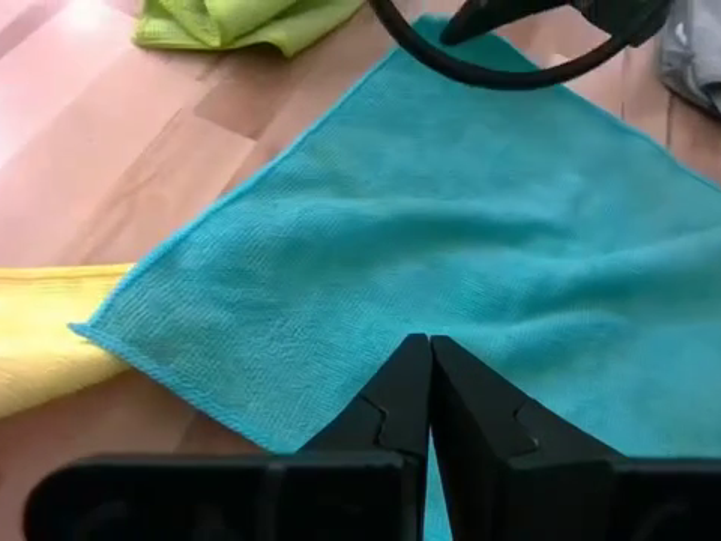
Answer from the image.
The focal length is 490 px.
Give me the range from the camera to point column 72, row 160. [cm] Answer in JSON.
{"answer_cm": 24.1}
farther from camera: point column 27, row 356 or point column 532, row 277? Answer in JSON.
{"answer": "point column 532, row 277"}
Please tell me the depth of point column 488, row 87 as seen from the camera. [cm] Answer in JSON.
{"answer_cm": 29.1}
Distance, point column 367, row 376 to point column 488, row 87? [cm] Answer in JSON.
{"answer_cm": 19.1}
Would point column 663, row 271 be farther from the viewpoint than point column 367, row 376? Answer in JSON.
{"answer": true}
Give me the depth of point column 253, row 382. [cm] Answer in JSON.
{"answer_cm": 20.4}
